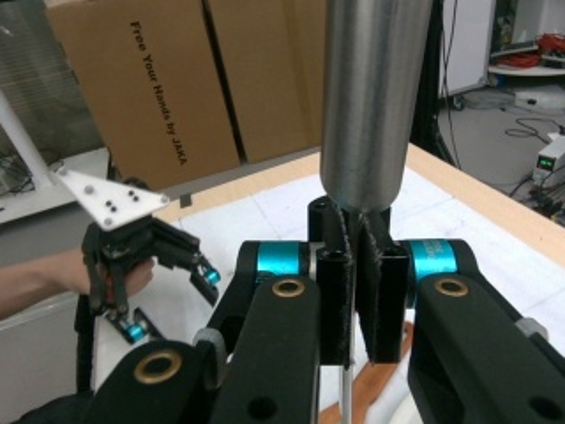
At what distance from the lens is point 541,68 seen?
7.948ft

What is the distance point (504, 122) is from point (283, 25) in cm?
138.8

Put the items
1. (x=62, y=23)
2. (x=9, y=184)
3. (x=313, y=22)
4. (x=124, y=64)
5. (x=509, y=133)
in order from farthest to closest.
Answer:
(x=9, y=184) > (x=509, y=133) > (x=313, y=22) > (x=124, y=64) > (x=62, y=23)

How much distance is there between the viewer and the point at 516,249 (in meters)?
0.444

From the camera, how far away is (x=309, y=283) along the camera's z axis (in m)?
0.070

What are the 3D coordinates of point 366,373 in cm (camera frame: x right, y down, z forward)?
(7.7, 14.7, 34.5)

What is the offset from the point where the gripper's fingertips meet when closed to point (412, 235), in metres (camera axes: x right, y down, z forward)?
(0.157, 0.026, 0.390)

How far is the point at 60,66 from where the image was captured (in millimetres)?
2463

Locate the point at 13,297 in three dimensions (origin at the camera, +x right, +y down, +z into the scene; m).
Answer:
(-0.306, 0.098, 0.455)

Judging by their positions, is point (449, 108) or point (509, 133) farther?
point (449, 108)

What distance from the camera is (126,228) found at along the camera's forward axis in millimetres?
379

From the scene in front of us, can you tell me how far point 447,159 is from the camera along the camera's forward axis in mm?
1616

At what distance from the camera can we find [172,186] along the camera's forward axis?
2.180 m

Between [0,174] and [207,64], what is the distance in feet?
4.542

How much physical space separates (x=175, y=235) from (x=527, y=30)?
316.4cm

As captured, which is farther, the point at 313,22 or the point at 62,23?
the point at 313,22

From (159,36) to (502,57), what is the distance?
2.256 meters

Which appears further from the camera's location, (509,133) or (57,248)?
(509,133)

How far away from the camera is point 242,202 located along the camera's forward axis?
652mm

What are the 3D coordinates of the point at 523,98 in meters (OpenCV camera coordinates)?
(1.576, -0.745, 2.398)

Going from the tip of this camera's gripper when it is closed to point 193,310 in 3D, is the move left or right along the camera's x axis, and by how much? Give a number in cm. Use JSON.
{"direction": "left", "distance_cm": 12.2}

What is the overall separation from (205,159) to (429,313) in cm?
216.7

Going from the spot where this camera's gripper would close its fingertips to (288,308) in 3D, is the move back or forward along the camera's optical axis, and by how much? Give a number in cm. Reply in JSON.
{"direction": "back", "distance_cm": 4.8}

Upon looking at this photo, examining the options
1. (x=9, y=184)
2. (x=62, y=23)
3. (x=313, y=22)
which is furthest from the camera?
(x=9, y=184)

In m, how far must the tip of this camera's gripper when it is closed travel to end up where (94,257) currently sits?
0.331

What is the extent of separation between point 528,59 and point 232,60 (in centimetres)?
204.2

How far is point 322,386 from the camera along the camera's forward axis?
0.351 m
